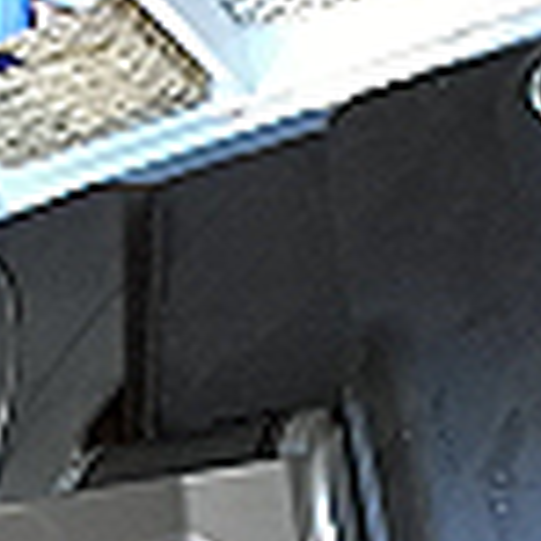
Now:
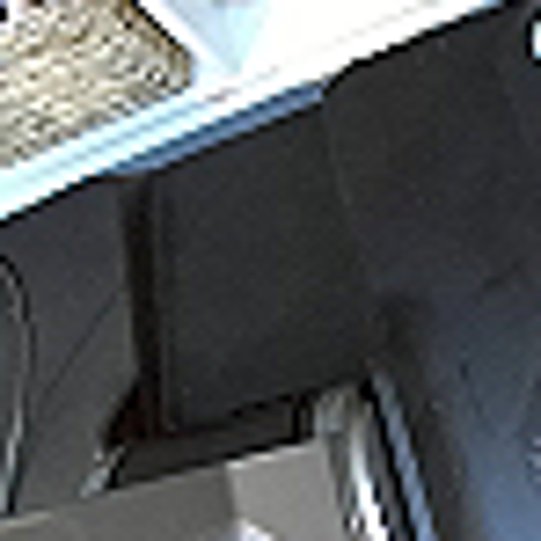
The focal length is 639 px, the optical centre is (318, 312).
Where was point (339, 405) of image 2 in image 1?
[309, 428]
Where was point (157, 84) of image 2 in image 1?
[171, 97]
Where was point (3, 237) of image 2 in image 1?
[3, 236]
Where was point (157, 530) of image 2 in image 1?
[101, 534]
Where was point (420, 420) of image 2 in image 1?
[388, 449]
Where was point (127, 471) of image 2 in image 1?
[101, 472]
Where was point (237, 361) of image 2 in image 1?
[220, 375]
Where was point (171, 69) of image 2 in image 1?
[186, 84]
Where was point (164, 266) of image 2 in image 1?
[160, 276]
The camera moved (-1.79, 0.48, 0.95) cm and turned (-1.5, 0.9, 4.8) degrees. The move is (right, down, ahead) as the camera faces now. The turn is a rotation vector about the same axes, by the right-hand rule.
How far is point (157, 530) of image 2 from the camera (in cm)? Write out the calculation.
In image 1: (101, 534)
Lens distortion: small
Corrected for the turn = (101, 534) rotated by (1.5, -0.9, -4.8) degrees = (110, 534)
Parallax in x = 110 − 157 = -47 px
Pixels from centre = 110 − 318 = -208 px
Depth = (focal length × move right − pixels from centre × move ahead) / parallax = (639 × (-1.79) − (-208) × 0.95) / (-47) = (-1143.81 − (-197.6)) / (-47) = -946.21 / (-47) = 20.1 cm
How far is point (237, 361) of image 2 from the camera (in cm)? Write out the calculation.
In image 1: (220, 375)
Lens distortion: small
Corrected for the turn = (220, 375) rotated by (1.5, -0.9, -4.8) degrees = (215, 367)
Parallax in x = 215 − 237 = -22 px
Pixels from centre = 215 − 318 = -103 px
Depth = (focal length × move right − pixels from centre × move ahead) / parallax = (639 × (-1.79) − (-103) × 0.95) / (-22) = (-1143.81 − (-97.85)) / (-22) = -1045.96 / (-22) = 47.5 cm
